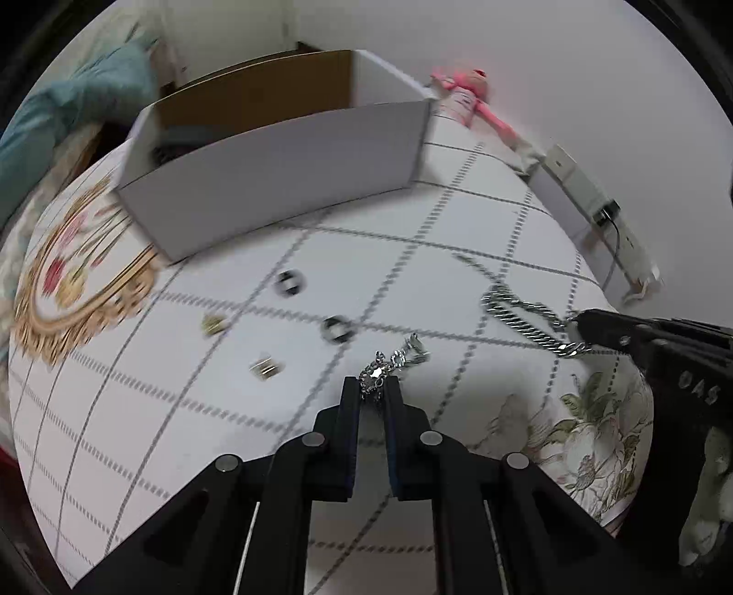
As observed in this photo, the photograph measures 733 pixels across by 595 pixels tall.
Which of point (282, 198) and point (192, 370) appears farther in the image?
point (282, 198)

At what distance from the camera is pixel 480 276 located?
0.160 meters

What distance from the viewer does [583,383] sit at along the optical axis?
0.138 meters

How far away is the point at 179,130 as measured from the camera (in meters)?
0.125

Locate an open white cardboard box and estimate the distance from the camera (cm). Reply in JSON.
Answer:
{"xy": [275, 174], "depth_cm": 13.0}

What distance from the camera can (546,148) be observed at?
1.737ft

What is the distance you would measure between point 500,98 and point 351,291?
0.796 meters

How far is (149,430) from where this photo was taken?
110mm

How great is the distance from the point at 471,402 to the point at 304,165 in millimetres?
151

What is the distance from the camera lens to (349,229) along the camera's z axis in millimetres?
166

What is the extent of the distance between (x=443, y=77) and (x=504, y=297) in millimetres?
814

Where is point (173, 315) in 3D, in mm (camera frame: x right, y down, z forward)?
(-115, 2, 137)

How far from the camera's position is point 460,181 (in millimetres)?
192

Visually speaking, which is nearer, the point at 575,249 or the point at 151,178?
the point at 151,178

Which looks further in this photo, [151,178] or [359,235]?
[359,235]

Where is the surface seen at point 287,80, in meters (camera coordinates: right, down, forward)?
(-0.066, -0.187, 0.163)

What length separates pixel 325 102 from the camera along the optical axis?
19.7 centimetres

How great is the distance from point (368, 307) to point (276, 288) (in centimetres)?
5.2
